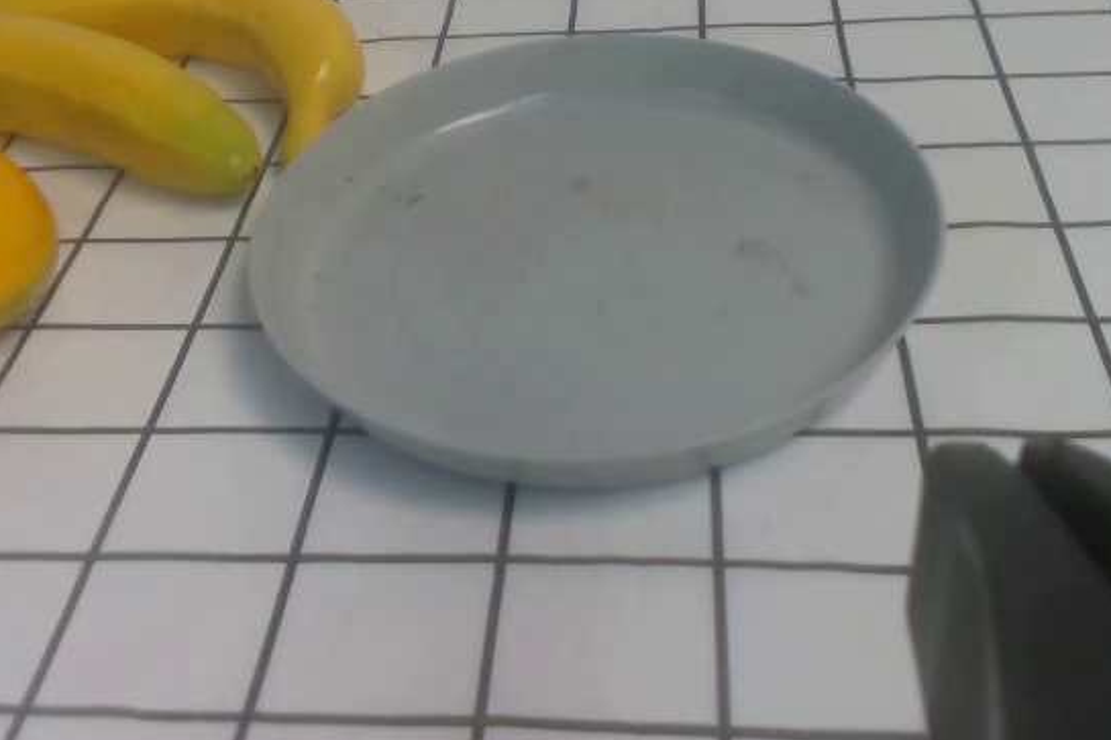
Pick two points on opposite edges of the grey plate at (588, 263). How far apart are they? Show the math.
Physical span ≈ 18.4 cm
Opposite edges: (251, 260), (940, 260)
Span in pixels = 940 - 251 = 689 px
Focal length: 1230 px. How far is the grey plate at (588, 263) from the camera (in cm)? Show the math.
Depth = focal length × physical span / span in pixels = 1230 × 18.4 / 689 = 32.8 cm
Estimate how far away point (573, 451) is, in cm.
30.0
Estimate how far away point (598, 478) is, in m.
0.28
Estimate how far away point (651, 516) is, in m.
0.28
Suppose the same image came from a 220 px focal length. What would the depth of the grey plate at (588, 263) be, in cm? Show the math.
Depth = focal length × physical span / span in pixels = 220 × 18.4 / 689 = 5.9 cm
